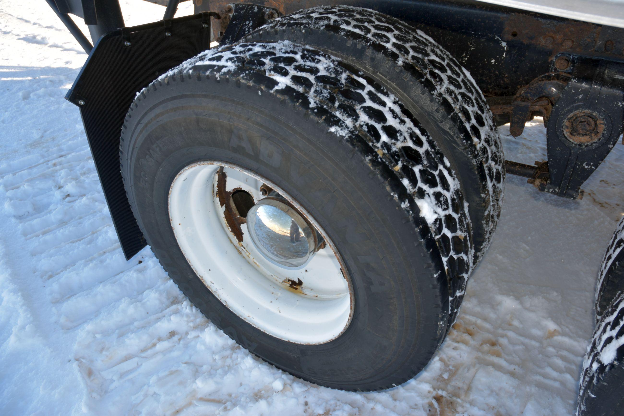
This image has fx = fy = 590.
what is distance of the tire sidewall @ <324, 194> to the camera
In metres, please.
1.471 m
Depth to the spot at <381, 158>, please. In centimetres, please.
142.1 cm
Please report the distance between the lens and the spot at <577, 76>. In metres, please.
1.639 m
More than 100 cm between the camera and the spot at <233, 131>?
yes
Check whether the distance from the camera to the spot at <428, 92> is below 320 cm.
yes
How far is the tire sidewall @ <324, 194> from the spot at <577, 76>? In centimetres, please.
80.0 cm
